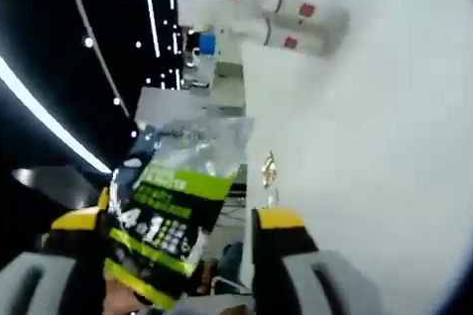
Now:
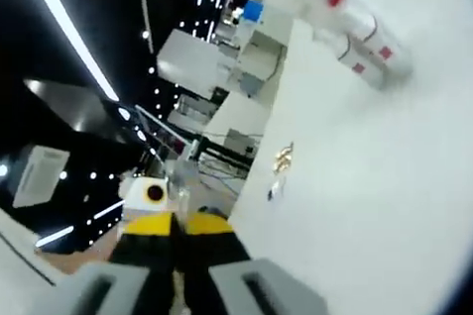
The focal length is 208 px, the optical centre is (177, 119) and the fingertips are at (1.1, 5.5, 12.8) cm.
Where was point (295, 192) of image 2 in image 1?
[289, 198]
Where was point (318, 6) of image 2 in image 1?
[222, 2]
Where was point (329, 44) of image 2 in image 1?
[251, 34]
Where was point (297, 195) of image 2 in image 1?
[292, 200]
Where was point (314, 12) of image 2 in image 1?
[222, 10]
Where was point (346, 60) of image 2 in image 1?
[274, 41]
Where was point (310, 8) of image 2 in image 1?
[217, 9]
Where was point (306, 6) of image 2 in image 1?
[212, 9]
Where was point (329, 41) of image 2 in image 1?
[247, 30]
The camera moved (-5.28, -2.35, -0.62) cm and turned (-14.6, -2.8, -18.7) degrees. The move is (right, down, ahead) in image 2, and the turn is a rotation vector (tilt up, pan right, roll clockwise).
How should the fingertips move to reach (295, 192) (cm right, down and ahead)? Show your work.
Same point in image 1: (289, 198)
Lens distortion: too large to triangulate
Depth ≈ 30.0 cm
Right of the camera ≈ 20.1 cm
Down from the camera ≈ 12.6 cm
From the fingertips = (right, down, depth) - fingertips = (20.1, 12.6, 30.0) - (1.1, 5.5, 12.8) = (19.0, 7.1, 17.2) cm
Would closing now pinch that exact spot? no
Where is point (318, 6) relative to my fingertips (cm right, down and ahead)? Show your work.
Same point in image 1: (222, 2)
Lens distortion: too large to triangulate
Depth ≈ 16.7 cm
Right of the camera ≈ 15.8 cm
Down from the camera ≈ -12.7 cm
From the fingertips = (right, down, depth) - fingertips = (15.8, -12.7, 16.7) - (1.1, 5.5, 12.8) = (14.7, -18.2, 3.9) cm
Would closing now pinch that exact spot? no
